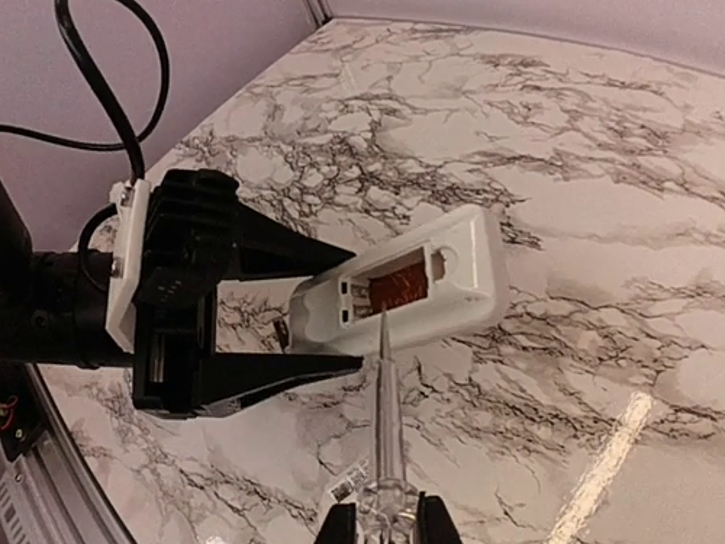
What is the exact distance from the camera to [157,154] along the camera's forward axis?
74.6 cm

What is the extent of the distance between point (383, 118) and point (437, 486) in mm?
410

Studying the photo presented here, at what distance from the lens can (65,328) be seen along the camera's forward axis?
197 millimetres

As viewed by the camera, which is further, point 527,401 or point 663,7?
point 663,7

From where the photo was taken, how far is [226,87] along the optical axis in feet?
2.611

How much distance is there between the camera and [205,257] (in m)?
0.137

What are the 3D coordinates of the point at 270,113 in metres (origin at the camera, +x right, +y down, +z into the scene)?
(-0.126, -0.214, 0.650)

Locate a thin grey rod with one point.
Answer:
(384, 404)

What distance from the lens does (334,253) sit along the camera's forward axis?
0.244 meters

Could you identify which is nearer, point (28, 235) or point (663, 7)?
point (28, 235)

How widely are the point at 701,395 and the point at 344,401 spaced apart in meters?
0.249

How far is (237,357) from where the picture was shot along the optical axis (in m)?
0.205

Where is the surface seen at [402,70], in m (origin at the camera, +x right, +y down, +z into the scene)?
(0.051, -0.262, 0.614)

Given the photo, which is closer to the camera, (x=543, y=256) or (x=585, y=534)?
(x=585, y=534)

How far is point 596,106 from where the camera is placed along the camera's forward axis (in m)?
0.462

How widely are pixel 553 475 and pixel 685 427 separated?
9.2 cm

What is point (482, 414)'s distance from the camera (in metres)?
0.316

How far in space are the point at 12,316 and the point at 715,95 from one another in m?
0.621
